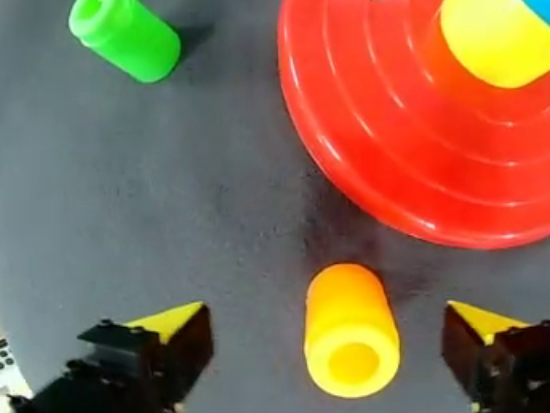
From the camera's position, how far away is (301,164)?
0.133m

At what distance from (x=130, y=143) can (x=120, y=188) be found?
2.1cm

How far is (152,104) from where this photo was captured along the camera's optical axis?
145mm

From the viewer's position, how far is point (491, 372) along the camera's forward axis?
6.1 cm

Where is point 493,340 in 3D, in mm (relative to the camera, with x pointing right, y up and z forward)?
(50, -33, 64)

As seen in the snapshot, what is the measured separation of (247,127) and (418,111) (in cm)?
6.8

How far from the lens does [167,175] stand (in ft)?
0.477

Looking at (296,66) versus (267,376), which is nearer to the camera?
(296,66)

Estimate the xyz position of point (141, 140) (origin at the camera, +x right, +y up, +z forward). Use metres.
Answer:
(-0.063, 0.030, 0.147)

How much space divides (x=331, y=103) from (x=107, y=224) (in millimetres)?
121

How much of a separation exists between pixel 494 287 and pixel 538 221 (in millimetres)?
39

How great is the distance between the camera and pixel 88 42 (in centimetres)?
9.9

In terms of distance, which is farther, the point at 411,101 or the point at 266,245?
the point at 266,245

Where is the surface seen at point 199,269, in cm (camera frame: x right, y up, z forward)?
(-3.4, -2.8, 14.6)

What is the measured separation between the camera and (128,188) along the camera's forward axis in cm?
15.0

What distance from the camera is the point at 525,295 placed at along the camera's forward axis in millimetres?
118

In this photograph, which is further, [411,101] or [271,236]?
[271,236]

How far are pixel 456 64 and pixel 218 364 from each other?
162mm

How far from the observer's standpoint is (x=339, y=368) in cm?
8.3

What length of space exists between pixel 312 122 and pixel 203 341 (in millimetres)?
81

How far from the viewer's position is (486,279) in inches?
4.79
